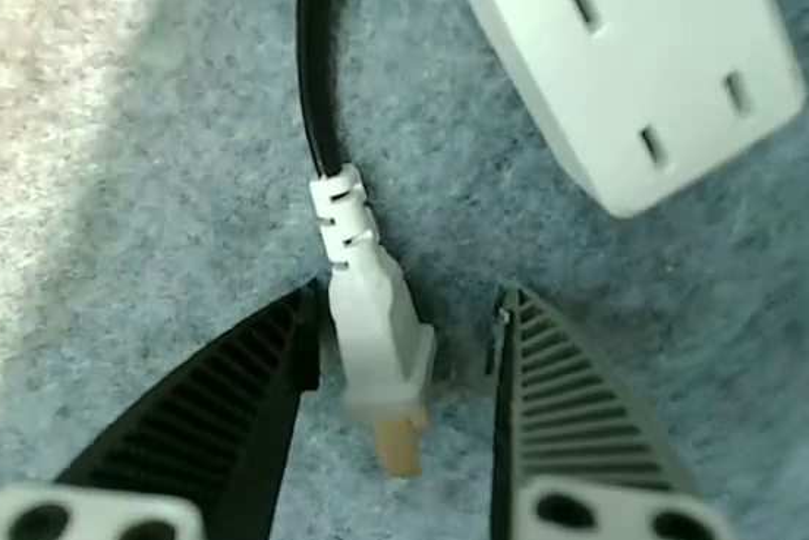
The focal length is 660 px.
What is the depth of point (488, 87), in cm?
10.3
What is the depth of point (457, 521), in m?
0.151
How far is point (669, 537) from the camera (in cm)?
6.7
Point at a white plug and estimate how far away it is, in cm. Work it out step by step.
Location: (386, 345)
Edges: (358, 172), (406, 475)
Size in pixels = sqrt((406 - 358)**2 + (475 - 172)**2) = 307 px
Physical size ~ 5.2 cm
Distance = focal length * physical size / size in pixels = 660 * 5.2 / 307 = 11.2 cm
